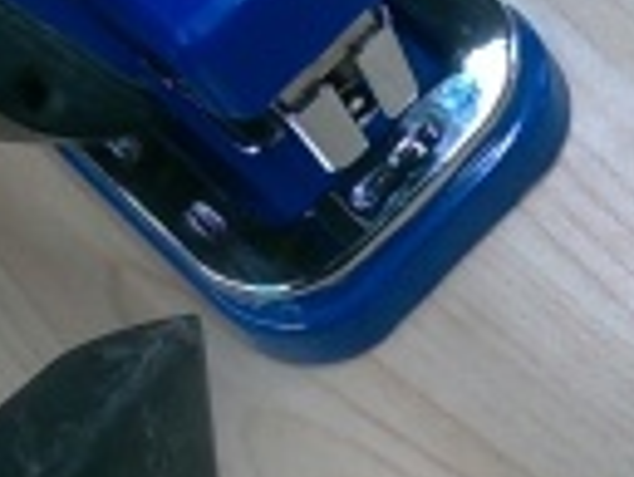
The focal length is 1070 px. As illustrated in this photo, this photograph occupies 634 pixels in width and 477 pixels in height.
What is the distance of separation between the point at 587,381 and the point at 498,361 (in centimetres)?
1.2

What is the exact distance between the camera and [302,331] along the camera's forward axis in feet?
0.46

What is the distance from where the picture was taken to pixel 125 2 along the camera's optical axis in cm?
10.2

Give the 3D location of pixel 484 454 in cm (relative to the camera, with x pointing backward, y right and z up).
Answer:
(-13.6, 2.2, -2.8)

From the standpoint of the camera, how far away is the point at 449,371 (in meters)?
0.14

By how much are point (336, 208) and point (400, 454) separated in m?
0.03

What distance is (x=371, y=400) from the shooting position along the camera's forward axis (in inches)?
5.66

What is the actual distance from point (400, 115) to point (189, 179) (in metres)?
0.03

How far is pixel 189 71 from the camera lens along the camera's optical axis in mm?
100

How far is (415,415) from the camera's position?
14.1 cm

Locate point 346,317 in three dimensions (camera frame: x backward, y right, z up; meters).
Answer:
(-0.139, 0.004, -0.010)

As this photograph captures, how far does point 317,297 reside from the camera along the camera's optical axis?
0.14 m

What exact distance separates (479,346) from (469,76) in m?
0.04

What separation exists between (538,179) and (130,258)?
5.9 centimetres

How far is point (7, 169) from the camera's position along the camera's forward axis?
174 millimetres

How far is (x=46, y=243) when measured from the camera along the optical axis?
16.7 cm

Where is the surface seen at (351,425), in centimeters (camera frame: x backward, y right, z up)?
(-14.3, 0.5, -2.5)

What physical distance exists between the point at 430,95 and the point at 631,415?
0.05m
